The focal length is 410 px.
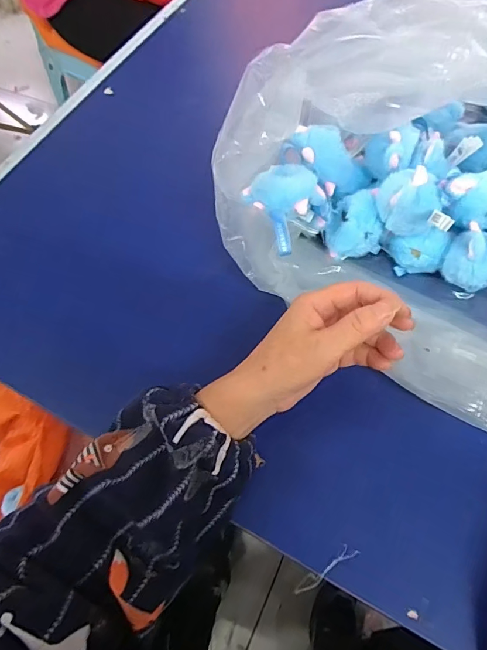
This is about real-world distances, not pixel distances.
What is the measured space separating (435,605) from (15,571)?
0.287m

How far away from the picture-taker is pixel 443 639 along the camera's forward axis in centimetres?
27.7

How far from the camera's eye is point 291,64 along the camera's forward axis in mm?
320

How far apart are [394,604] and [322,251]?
11.95 inches

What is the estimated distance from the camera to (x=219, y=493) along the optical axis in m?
0.291

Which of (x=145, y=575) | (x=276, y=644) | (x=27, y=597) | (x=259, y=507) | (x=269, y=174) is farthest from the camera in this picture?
(x=276, y=644)

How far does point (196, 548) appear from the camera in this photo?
31.1cm

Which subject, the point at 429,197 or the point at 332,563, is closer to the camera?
the point at 332,563

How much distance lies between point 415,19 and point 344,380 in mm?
265

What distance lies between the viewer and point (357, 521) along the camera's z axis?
0.314 m

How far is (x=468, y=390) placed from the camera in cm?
31.4

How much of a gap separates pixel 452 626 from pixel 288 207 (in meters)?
0.341

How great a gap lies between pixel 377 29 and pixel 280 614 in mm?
845

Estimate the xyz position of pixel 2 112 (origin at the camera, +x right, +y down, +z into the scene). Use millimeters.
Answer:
(-737, -651, 1305)

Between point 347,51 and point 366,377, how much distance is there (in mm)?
251

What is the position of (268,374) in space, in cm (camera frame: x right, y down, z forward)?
(1.7, 3.4, 28.0)

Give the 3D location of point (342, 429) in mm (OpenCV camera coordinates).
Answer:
(82, 87, 338)

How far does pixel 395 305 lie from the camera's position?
10.59 inches

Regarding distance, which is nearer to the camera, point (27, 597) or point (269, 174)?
point (27, 597)

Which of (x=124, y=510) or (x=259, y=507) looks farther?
(x=259, y=507)

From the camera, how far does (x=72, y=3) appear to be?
102.2cm

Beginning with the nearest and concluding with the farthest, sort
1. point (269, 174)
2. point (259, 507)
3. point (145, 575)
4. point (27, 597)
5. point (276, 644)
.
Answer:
point (27, 597)
point (145, 575)
point (259, 507)
point (269, 174)
point (276, 644)

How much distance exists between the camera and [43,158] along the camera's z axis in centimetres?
51.8
